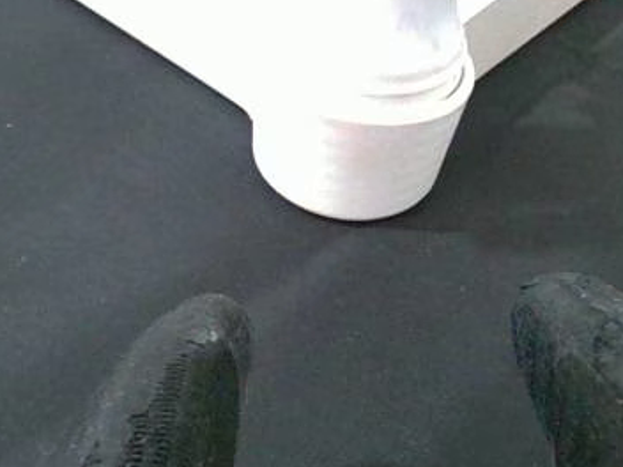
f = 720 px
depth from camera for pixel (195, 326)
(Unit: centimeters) 8.5
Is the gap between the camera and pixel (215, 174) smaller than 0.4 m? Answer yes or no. Yes
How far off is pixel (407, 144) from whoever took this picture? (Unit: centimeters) 18.6
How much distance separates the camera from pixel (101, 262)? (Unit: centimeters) 19.2
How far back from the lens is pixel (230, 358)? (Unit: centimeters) 8.9
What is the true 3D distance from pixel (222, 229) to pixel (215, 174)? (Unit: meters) 0.022
